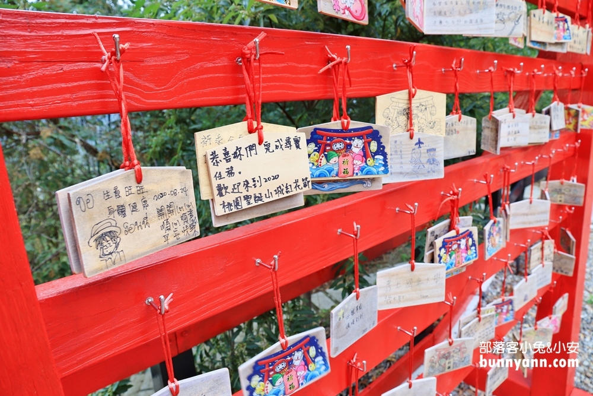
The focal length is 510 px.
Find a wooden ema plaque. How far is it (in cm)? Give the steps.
Position in the image: (131, 215)
Endpoints: (75, 237), (193, 193)
Span in the image = sqrt((193 - 75)^2 + (237 - 193)^2) = 126 px
True span ≈ 10.3 cm
Distance = focal length * true span / span in the image = 510 * 10.3 / 126 = 41.7 cm
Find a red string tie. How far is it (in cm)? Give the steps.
Position in the image: (121, 104)
Endpoints: (93, 31), (136, 182)
Span in the image = sqrt((136 - 93)^2 + (182 - 31)^2) = 157 px
True span ≈ 12.6 cm
Distance = focal length * true span / span in the image = 510 * 12.6 / 157 = 40.9 cm
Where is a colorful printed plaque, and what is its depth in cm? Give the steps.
Position in the image: (347, 151)
Endpoints: (307, 151), (388, 152)
Span in the image = sqrt((388 - 307)^2 + (152 - 151)^2) = 81 px
True span ≈ 9.3 cm
Distance = focal length * true span / span in the image = 510 * 9.3 / 81 = 58.6 cm
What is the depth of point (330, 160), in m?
0.582
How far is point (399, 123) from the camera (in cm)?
67.8
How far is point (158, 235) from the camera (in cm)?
43.7
